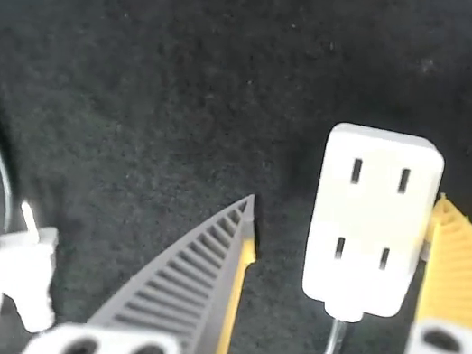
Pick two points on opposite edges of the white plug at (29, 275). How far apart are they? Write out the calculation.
Real span ≈ 5.1 cm
Edges: (29, 206), (29, 331)
Span in pixels = 331 - 206 = 125 px
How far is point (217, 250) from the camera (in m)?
0.10
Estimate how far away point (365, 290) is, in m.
0.12
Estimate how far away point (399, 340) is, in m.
0.14
